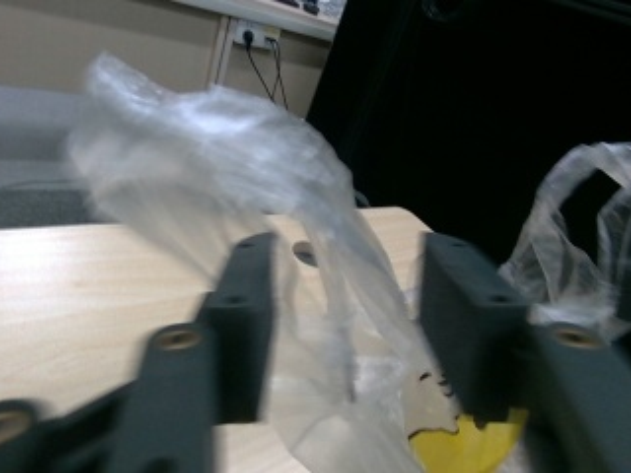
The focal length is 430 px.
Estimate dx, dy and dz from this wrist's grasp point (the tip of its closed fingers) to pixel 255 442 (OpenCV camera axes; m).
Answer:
(-0.052, 0.140, 0.192)

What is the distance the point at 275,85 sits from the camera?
1.716 m

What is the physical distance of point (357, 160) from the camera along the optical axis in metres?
1.578

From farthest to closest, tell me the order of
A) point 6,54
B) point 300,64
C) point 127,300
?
point 300,64
point 6,54
point 127,300

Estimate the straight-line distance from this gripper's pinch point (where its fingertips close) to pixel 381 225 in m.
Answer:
0.540

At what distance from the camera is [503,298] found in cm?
7.6

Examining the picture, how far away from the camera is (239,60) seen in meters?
1.590

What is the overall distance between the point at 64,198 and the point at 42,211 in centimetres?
11.1

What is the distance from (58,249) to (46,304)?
70mm

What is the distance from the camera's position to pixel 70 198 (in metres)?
1.474

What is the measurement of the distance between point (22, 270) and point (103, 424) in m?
0.368

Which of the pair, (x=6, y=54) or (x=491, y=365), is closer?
(x=491, y=365)

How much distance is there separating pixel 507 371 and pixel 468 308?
0.013 metres

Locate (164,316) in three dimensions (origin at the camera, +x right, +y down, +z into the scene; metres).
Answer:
(-0.131, 0.069, 0.370)

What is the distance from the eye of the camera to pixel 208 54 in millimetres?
1528

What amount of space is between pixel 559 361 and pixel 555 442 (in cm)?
1.1

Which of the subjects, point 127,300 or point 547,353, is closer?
point 547,353

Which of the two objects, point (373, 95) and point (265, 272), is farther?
point (373, 95)

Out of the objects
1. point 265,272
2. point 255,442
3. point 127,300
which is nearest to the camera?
point 265,272

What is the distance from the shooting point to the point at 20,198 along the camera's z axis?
1389 mm

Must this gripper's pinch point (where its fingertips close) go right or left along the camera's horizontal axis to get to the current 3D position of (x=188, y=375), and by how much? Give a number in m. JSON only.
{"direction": "left", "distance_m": 0.027}

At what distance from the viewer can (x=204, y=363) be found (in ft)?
0.202

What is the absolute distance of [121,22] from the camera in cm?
133.2

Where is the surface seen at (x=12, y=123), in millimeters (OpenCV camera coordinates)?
(-1229, -460, 1718)

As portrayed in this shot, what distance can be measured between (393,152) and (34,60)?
1.173m

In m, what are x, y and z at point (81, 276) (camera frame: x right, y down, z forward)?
(-0.206, 0.036, 0.374)

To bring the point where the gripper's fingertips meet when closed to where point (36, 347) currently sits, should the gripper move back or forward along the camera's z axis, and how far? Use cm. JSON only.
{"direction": "forward", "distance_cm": 19.4}
